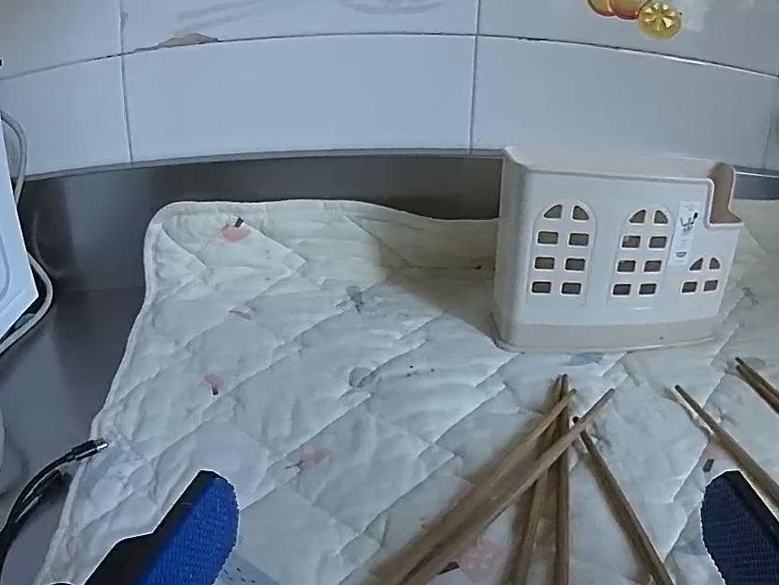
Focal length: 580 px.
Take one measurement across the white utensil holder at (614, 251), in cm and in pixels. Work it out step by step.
Actual size ~ 15.8 cm
Opposite edges: (612, 350), (624, 155)
Size in the image = sqrt((624 - 612)**2 + (350 - 155)**2) = 195 px
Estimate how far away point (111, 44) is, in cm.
41.7
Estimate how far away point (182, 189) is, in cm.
48.2
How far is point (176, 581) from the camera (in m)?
0.081
